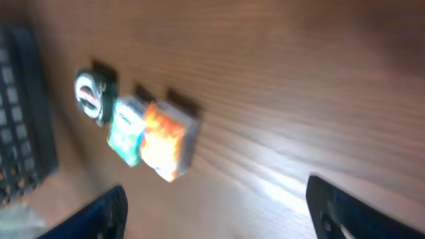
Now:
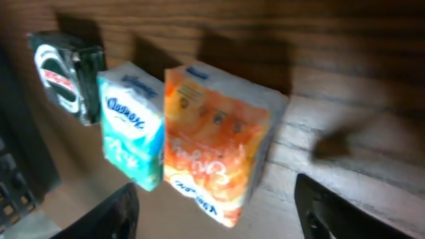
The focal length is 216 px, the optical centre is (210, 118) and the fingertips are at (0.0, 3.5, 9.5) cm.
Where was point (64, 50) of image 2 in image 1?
[97, 83]
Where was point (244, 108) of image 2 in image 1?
[178, 123]
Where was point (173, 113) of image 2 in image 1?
[149, 123]
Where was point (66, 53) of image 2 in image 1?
[98, 85]
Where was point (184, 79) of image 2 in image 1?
[156, 108]
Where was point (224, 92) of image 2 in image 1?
[171, 116]
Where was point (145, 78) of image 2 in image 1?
[138, 105]
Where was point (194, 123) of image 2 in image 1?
[157, 128]
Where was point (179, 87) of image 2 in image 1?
[153, 111]
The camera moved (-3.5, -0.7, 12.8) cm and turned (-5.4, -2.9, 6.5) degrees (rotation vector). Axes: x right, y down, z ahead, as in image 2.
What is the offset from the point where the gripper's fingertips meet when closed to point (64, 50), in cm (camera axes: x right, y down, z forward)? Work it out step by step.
Match in image 1: (97, 83)
Lens distortion: small
With the camera's turn undone = (97, 83) rotated by (5.4, 2.9, -6.5) degrees = (104, 75)
Shift in x = 104 − 64 = 40 px
Pixels from centre = 104 − 210 = -106 px
Depth = (focal length × move right − pixels from centre × move ahead) / shift = (216 × (-3.5) − (-106) × 12.8) / 40 = (-756 − (-1356.8)) / 40 = 600.8 / 40 = 15.0 cm
Right of the camera ≈ -10.3 cm
Down from the camera ≈ -4.8 cm
From the fingertips = (right, down, depth) − fingertips = (-10.3, -4.8, 15.0) − (0.0, 3.5, 9.5) = (-10.3, -8.3, 5.5) cm
If I closed now, would that point be between the fingertips? no
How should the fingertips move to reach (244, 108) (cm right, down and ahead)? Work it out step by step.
Match in image 1: (178, 123)
Lens distortion: small
With the camera's turn undone = (178, 123) rotated by (5.4, 2.9, -6.5) degrees = (189, 106)
Shift in x = 189 − 244 = -55 px
Pixels from centre = 189 − 210 = -21 px
Depth = (focal length × move right − pixels from centre × move ahead) / shift = (216 × (-3.5) − (-21) × 12.8) / (-55) = (-756 − (-268.8)) / (-55) = -487.2 / (-55) = 8.9 cm
Right of the camera = (x − centre x) × depth / focal length = (244 − 210) × 8.9 / 216 = 1.4 cm
Down from the camera = (y − centre y) × depth / focal length = (108 − 118) × 8.9 / 216 = -0.4 cm
From the fingertips = (right, down, depth) − fingertips = (1.4, -0.4, 8.9) − (0.0, 3.5, 9.5) = (1.4, -3.9, -0.6) cm
If I closed now, would that point be between the fingertips? no
